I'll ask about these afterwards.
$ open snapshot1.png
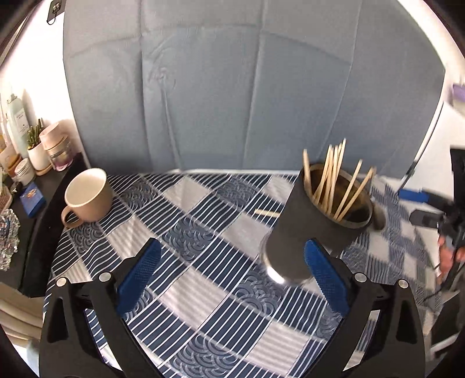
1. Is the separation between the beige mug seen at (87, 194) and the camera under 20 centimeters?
No.
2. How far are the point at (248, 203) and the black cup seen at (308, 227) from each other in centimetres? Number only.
19.9
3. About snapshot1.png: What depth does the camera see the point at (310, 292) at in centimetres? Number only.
24.1
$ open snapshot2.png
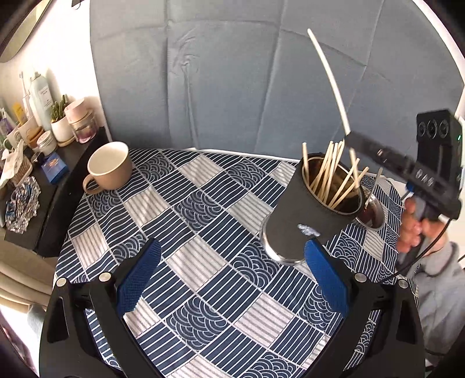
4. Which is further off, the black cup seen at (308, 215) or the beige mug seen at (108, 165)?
beige mug
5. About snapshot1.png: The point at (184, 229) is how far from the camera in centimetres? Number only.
30.3
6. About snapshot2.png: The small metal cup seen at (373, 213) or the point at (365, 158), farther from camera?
point at (365, 158)
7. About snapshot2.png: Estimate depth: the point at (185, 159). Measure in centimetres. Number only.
41.8
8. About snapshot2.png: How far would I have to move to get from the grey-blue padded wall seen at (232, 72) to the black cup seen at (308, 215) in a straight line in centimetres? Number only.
28.0
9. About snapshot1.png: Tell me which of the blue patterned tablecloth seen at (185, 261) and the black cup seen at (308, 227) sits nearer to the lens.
black cup
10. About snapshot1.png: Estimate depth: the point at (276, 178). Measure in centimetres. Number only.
43.3
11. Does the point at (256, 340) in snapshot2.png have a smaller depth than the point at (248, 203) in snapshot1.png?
Yes.
